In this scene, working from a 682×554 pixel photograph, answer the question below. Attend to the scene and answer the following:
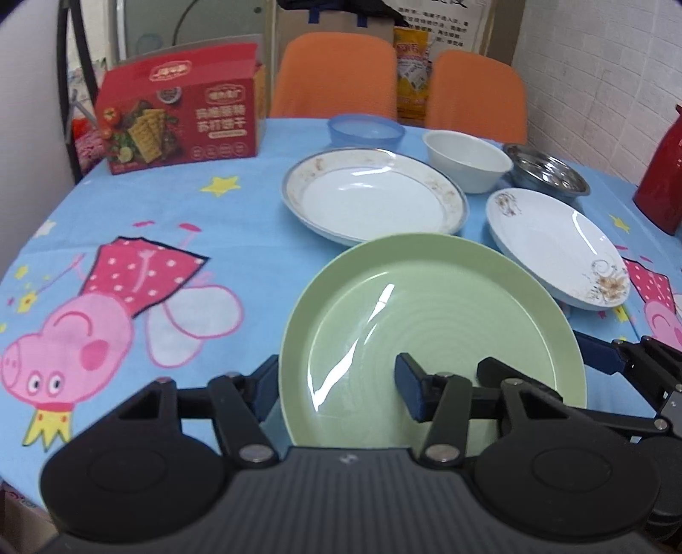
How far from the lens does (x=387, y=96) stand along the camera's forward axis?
31.04 inches

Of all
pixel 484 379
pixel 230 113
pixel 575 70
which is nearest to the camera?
pixel 484 379

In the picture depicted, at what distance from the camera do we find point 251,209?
29.5cm

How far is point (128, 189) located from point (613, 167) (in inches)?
43.36

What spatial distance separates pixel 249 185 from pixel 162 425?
1.008 feet

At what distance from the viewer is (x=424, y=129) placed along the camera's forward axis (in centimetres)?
50.1

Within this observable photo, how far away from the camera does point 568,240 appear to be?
1.013ft

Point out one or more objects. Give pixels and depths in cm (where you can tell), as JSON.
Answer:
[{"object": "red cracker box", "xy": [179, 124], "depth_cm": 31.9}, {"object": "green plate", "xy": [431, 337], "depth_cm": 17.5}, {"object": "gold-rimmed white plate", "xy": [375, 200], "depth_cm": 32.2}, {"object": "blue bowl", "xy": [365, 130]}, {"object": "red thermos", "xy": [663, 183]}, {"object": "round table", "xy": [128, 239], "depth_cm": 25.2}]

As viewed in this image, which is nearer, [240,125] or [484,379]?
[484,379]

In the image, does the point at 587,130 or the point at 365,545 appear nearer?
the point at 365,545

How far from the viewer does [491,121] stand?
0.87m

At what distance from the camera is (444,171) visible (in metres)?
0.34

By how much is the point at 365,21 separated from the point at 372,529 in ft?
4.24

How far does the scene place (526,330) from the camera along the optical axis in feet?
0.58

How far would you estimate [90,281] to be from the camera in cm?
21.1

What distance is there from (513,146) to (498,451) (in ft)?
1.54

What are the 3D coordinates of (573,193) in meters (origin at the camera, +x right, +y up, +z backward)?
(0.286, 0.116, -0.327)

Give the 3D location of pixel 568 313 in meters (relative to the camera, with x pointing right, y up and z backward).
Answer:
(0.196, -0.027, -0.240)
